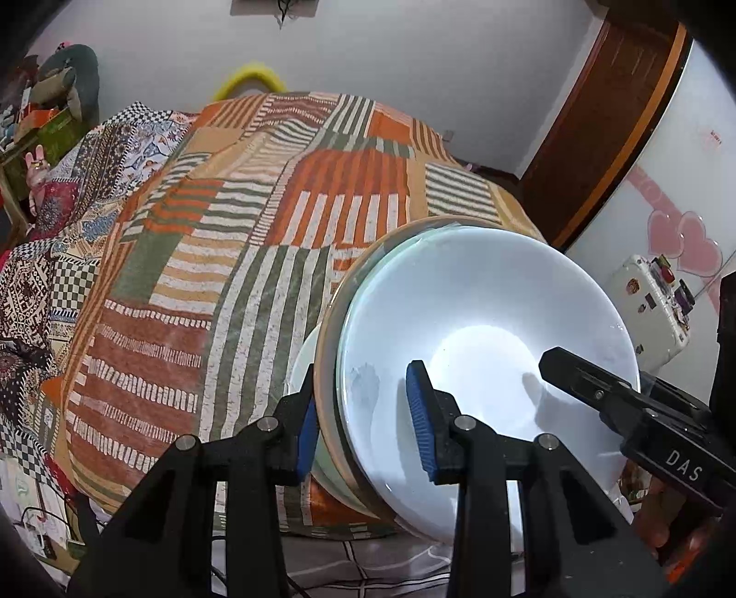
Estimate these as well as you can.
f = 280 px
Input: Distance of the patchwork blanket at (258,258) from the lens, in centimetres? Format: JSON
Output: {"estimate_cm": 28.4}
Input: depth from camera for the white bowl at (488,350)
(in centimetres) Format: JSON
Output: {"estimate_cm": 14.1}
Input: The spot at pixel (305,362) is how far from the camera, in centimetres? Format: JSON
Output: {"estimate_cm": 20.4}
